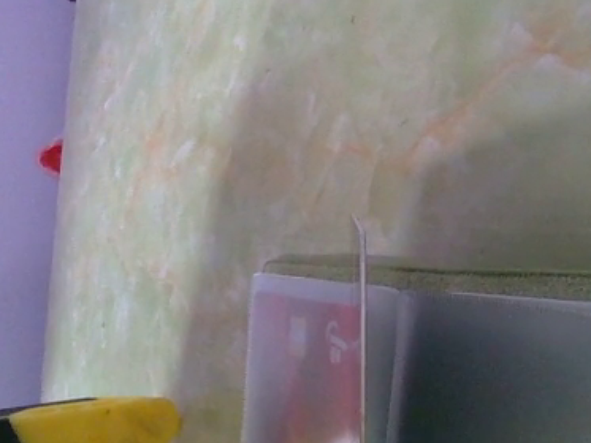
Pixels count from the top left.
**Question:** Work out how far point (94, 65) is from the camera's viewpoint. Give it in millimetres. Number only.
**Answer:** 479

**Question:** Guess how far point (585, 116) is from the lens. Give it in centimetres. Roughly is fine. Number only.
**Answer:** 11

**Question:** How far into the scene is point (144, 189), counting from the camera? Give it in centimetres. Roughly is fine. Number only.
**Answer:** 34

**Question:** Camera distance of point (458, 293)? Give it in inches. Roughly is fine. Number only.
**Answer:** 5

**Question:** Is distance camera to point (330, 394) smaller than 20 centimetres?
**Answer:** yes

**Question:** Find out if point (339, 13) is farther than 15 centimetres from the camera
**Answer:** yes

